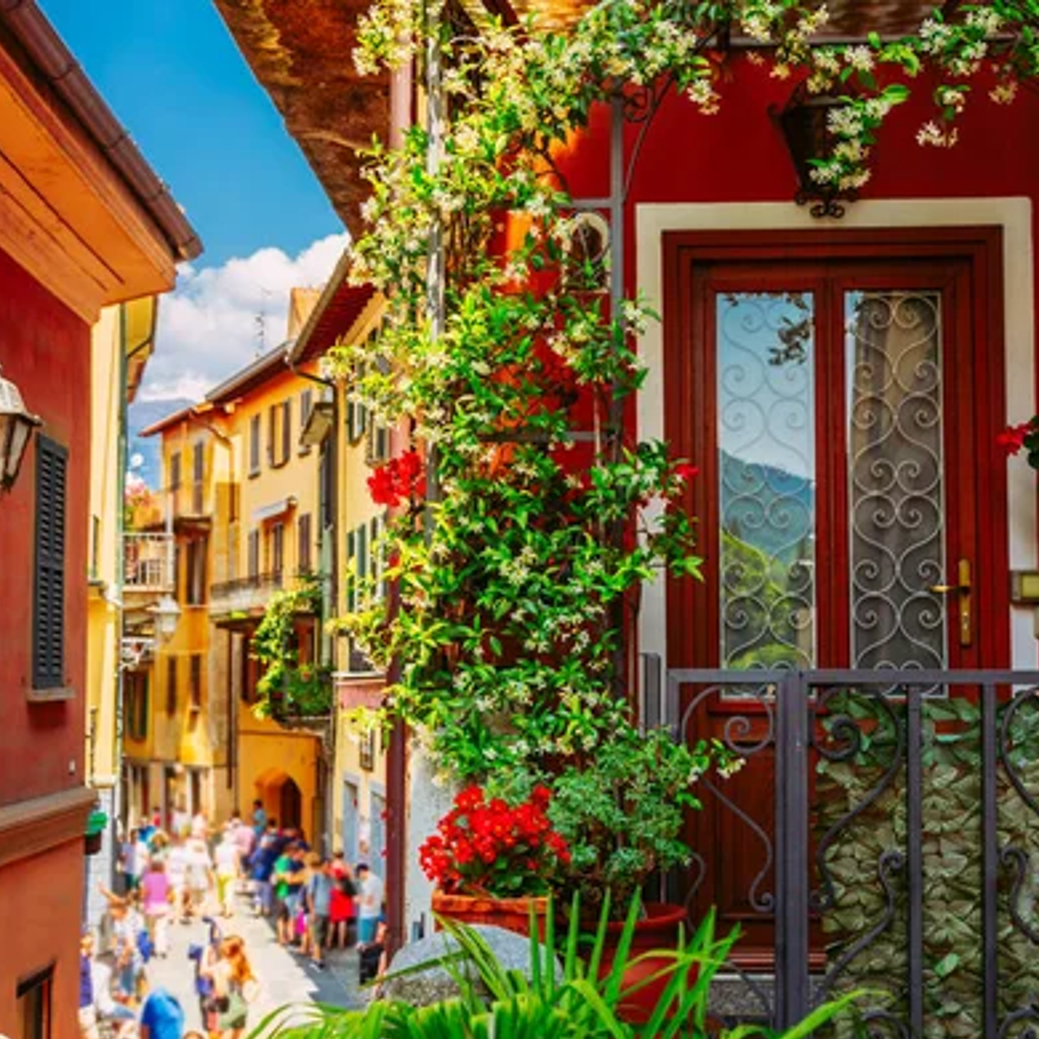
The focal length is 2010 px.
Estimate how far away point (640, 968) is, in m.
5.777
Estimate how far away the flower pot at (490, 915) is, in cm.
588.3
